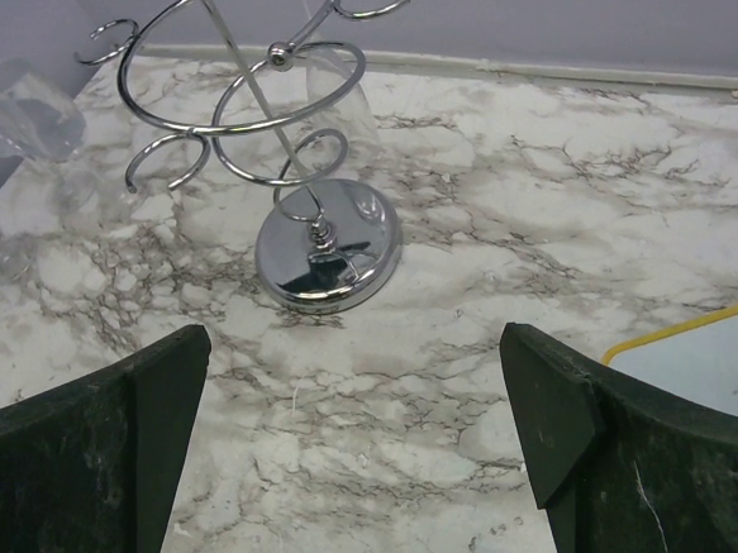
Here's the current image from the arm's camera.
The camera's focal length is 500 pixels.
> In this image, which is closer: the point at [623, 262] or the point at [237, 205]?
The nearer to the camera, of the point at [623, 262] and the point at [237, 205], is the point at [623, 262].
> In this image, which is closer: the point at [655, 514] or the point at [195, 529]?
The nearer to the camera, of the point at [655, 514] and the point at [195, 529], is the point at [655, 514].
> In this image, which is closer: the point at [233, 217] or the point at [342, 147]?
The nearer to the camera, of the point at [233, 217] and the point at [342, 147], is the point at [342, 147].
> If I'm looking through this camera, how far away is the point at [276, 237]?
The scene depth at the point at [276, 237] is 492 millimeters.
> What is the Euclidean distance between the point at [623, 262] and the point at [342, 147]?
The point at [623, 262] and the point at [342, 147] are 255 millimeters apart.
